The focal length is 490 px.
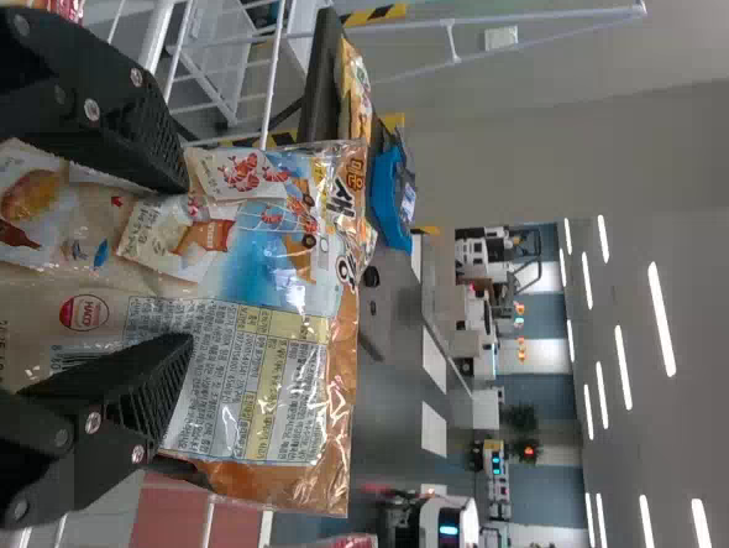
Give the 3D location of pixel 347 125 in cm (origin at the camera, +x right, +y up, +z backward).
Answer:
(-4.0, 35.7, -116.2)

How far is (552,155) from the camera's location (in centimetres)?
181.6

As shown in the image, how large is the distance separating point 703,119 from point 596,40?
1.457 ft

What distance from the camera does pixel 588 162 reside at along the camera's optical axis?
6.014 ft

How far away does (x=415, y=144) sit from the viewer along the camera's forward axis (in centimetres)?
183.3

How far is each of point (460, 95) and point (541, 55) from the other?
1.011ft

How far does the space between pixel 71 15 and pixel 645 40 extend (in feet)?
5.94

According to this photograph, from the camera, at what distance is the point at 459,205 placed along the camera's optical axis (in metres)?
2.15

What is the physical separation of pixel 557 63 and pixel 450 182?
0.59 m

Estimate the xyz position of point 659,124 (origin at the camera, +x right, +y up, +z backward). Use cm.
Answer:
(100.3, 51.1, -163.9)

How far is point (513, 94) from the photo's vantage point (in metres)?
1.67

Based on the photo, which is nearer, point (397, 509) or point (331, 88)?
point (331, 88)

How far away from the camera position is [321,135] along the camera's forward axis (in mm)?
1101

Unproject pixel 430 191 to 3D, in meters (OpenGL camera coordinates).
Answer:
(0.281, 0.355, -2.075)

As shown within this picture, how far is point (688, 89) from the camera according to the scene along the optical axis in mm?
1506

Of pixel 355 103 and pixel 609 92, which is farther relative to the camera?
pixel 609 92

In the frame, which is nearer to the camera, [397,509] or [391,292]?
[391,292]

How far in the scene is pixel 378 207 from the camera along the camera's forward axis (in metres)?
1.46

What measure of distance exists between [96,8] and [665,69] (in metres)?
1.73

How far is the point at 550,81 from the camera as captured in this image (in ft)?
5.39

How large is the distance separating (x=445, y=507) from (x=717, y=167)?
293.9cm

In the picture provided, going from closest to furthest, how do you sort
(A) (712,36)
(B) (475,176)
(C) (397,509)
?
1. (A) (712,36)
2. (B) (475,176)
3. (C) (397,509)

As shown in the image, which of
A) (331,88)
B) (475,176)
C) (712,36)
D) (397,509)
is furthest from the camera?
(397,509)
